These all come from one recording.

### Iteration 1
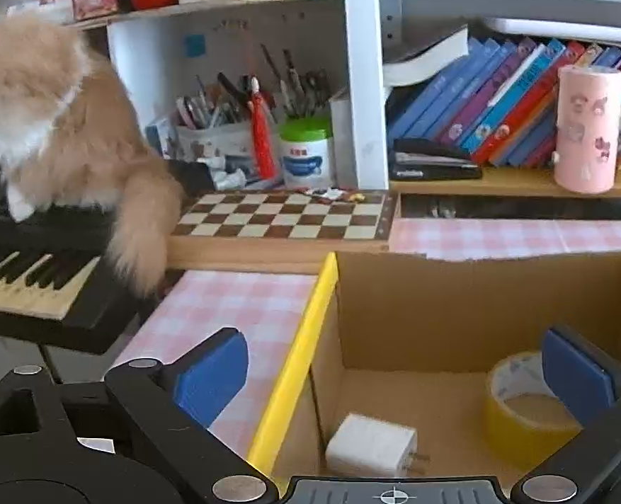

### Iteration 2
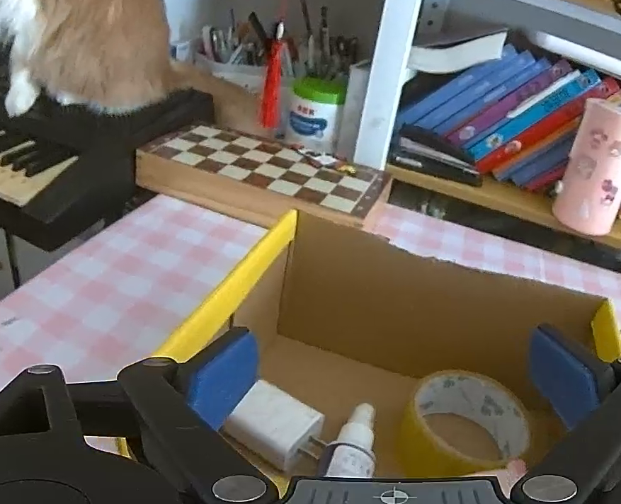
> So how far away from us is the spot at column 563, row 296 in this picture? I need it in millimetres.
In camera coordinates, the spot at column 563, row 296 has a depth of 330 millimetres.
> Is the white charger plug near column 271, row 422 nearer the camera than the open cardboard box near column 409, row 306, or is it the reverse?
In the depth comparison of the white charger plug near column 271, row 422 and the open cardboard box near column 409, row 306, the closer one is the white charger plug.
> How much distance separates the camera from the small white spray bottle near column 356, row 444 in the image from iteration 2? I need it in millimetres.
The z-distance from the camera to the small white spray bottle near column 356, row 444 in the image from iteration 2 is 308 millimetres.
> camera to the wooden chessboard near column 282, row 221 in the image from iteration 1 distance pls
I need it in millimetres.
The z-distance from the camera to the wooden chessboard near column 282, row 221 in the image from iteration 1 is 623 millimetres.
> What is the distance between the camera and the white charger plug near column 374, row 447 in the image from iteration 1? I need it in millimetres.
Along the camera's viewing axis, the white charger plug near column 374, row 447 in the image from iteration 1 is 334 millimetres out.
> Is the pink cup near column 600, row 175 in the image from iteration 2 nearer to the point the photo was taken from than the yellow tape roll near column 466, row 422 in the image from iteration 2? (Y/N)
N
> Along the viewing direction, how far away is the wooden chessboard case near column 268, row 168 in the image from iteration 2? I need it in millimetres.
The wooden chessboard case near column 268, row 168 in the image from iteration 2 sits 604 millimetres from the camera.
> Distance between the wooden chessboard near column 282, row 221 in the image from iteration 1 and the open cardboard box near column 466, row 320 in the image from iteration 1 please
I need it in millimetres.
The straight-line distance between the wooden chessboard near column 282, row 221 in the image from iteration 1 and the open cardboard box near column 466, row 320 in the image from iteration 1 is 288 millimetres.
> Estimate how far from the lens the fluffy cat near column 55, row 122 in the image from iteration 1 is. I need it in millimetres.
The distance between the lens and the fluffy cat near column 55, row 122 in the image from iteration 1 is 638 millimetres.
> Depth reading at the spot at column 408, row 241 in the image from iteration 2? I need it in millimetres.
The z-distance from the camera to the spot at column 408, row 241 in the image from iteration 2 is 601 millimetres.
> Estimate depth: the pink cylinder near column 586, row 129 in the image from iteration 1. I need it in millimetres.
The camera's distance to the pink cylinder near column 586, row 129 in the image from iteration 1 comes out to 586 millimetres.
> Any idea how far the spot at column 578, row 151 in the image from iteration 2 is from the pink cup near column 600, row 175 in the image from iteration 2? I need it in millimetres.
distance from the spot at column 578, row 151 in the image from iteration 2 to the pink cup near column 600, row 175 in the image from iteration 2 is roughly 41 millimetres
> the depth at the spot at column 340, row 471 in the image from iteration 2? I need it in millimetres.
The distance from the camera to the spot at column 340, row 471 in the image from iteration 2 is 287 millimetres.
